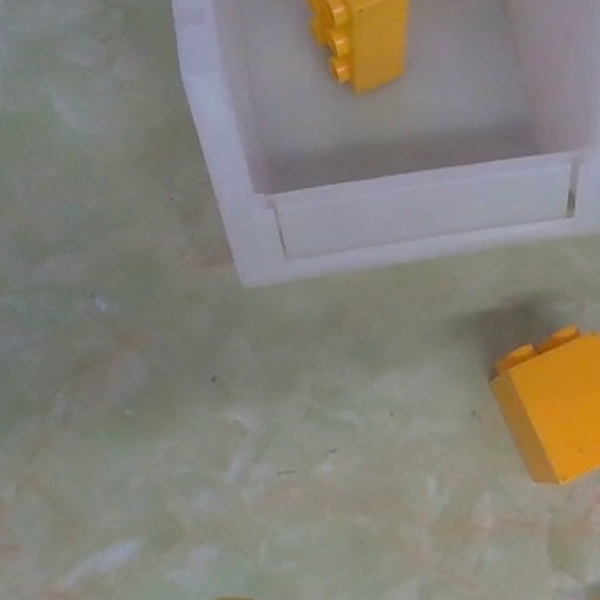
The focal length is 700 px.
If you stood facing the lens, would the stored yellow brick at (357, 9) be on your right compared to the lone yellow brick at (568, 405)?
=> Yes.
Hauling the stored yellow brick at (357, 9) over to the lone yellow brick at (568, 405), which side of the stored yellow brick at (357, 9) is the trailing side, right or left?
=> Left.
